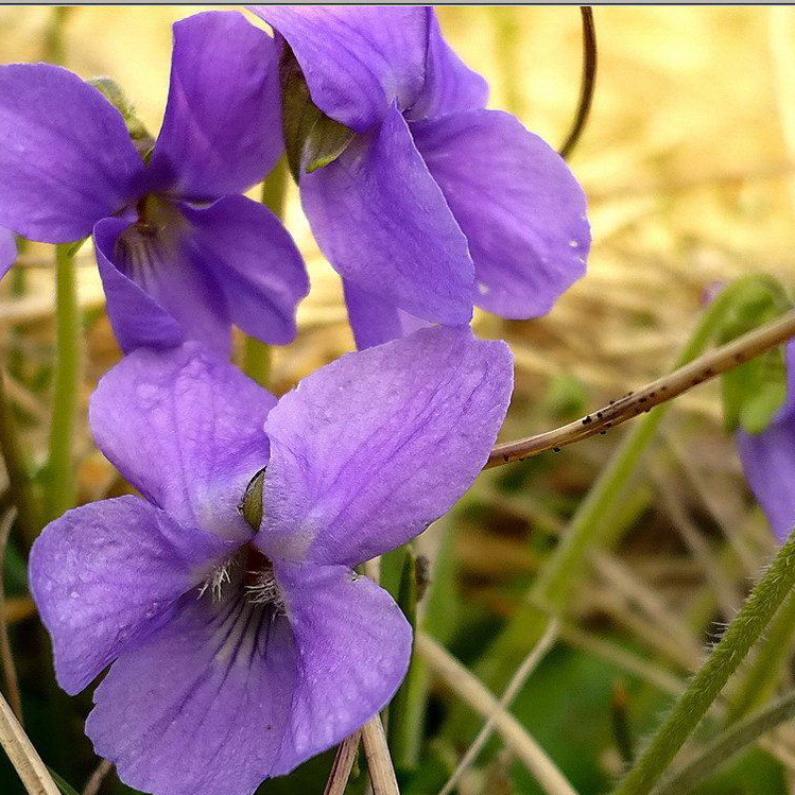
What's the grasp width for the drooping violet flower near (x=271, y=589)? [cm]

About 2 cm

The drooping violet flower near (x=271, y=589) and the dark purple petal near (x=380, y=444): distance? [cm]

About 1 cm

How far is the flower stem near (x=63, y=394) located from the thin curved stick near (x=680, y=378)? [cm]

About 3 cm

